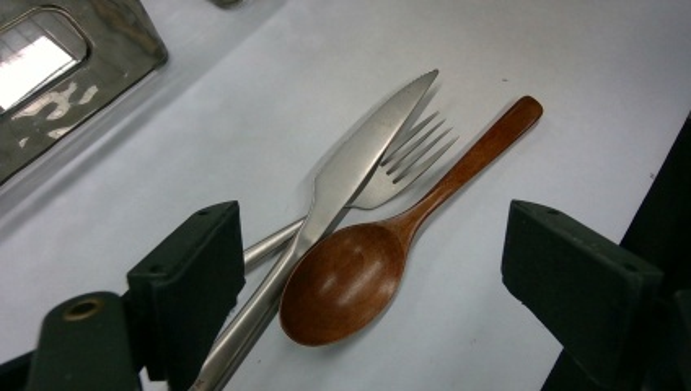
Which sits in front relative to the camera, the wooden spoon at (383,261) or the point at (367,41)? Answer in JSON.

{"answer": "wooden spoon at (383,261)"}

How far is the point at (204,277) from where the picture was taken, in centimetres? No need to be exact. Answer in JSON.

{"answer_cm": 8}

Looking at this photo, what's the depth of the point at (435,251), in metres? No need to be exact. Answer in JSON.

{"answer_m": 0.18}

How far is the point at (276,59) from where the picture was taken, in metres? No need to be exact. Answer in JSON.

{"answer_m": 0.21}

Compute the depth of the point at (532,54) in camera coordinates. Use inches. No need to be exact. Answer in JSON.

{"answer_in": 9}

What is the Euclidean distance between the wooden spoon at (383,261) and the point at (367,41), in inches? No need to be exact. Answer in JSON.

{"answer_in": 5}

